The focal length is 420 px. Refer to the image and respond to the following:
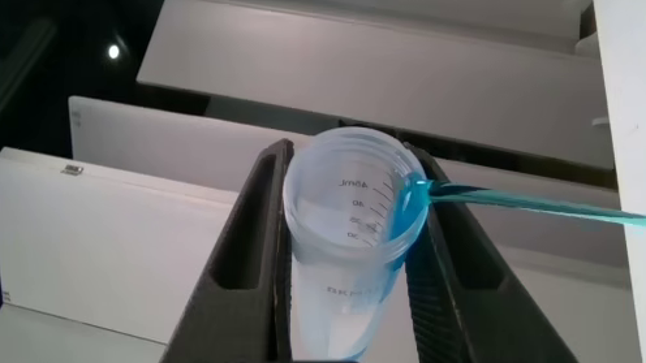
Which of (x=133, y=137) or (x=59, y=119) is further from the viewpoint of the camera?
(x=59, y=119)

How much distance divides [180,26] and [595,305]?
5.378 ft

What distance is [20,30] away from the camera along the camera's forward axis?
212.8 cm

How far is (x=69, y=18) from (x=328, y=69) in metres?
1.760

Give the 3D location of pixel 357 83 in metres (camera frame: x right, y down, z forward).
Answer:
(0.128, -0.370, 1.595)

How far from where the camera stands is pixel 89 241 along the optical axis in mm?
1015

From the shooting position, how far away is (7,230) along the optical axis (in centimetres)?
105.1

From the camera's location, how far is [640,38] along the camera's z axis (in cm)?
37.5

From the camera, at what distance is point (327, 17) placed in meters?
1.633

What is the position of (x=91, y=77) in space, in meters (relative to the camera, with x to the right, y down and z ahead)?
(-1.406, -0.634, 2.467)

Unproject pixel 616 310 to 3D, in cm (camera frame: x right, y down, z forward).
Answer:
(56.8, 25.0, 84.4)

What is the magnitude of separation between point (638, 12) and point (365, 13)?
59.88 inches

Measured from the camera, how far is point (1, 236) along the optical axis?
1.060 meters

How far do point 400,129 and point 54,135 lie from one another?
1930mm

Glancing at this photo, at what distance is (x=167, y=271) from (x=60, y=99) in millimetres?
1853

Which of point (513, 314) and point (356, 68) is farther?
point (356, 68)

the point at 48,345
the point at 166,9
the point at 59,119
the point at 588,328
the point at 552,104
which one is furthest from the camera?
the point at 59,119

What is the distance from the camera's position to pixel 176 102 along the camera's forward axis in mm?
1773

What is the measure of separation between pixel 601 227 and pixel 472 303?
1.186m

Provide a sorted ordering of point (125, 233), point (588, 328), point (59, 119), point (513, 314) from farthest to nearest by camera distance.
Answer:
1. point (59, 119)
2. point (125, 233)
3. point (588, 328)
4. point (513, 314)

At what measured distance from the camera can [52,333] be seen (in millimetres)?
1091

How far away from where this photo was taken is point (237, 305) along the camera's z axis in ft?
0.246

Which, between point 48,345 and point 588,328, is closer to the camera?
point 588,328
